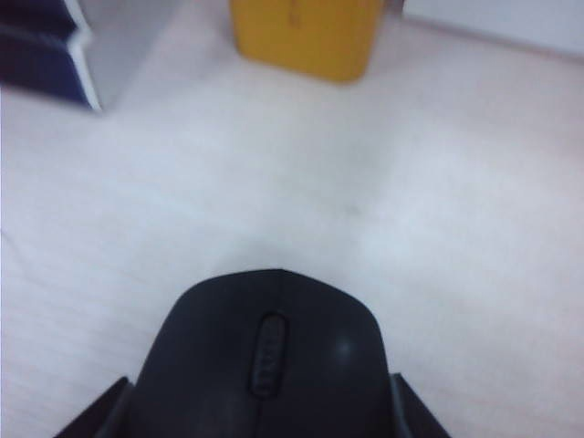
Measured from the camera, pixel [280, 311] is 0.097 m away.
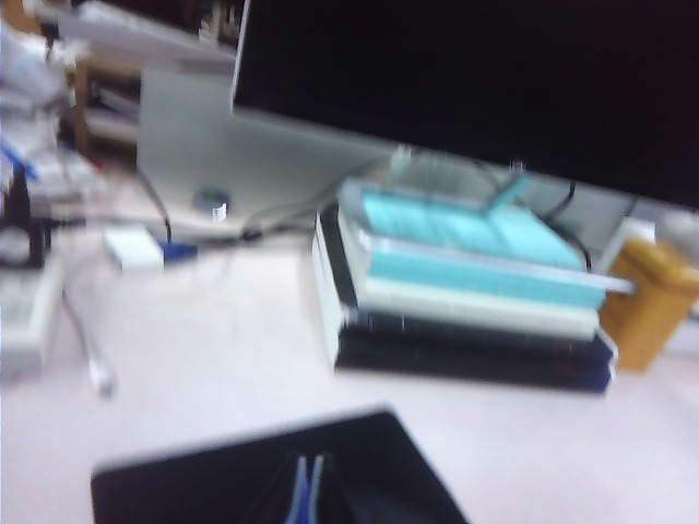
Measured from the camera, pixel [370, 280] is 0.442 m away.
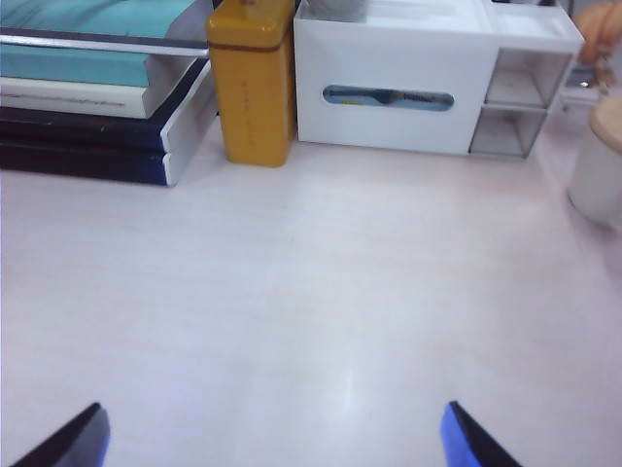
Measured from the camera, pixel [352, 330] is 0.301 m away.
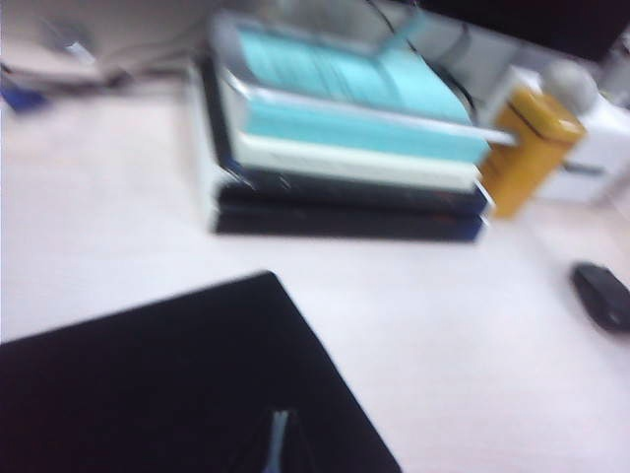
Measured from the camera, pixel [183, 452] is 0.246 m away.
